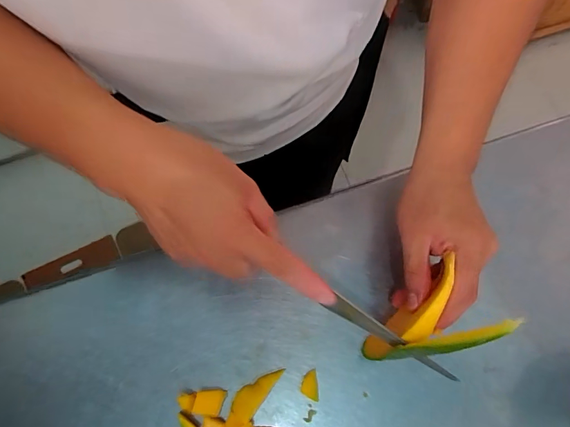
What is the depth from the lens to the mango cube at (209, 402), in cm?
32.7
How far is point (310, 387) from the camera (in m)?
0.329
